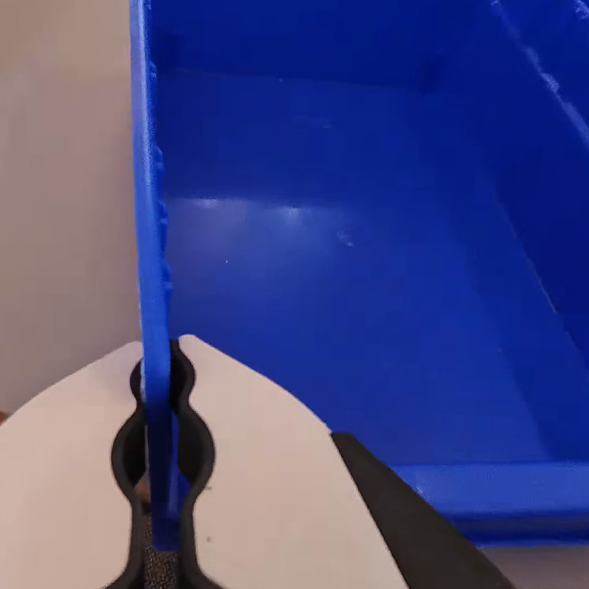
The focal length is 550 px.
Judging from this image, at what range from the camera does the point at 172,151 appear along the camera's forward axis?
0.293m

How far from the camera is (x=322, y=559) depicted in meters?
0.071

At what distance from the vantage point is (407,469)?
0.149 metres

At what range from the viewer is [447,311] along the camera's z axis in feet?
0.888

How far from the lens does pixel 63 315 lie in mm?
213

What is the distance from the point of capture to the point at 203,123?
12.34 inches

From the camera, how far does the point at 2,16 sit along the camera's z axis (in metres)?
0.340

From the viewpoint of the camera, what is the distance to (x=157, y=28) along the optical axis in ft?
1.050
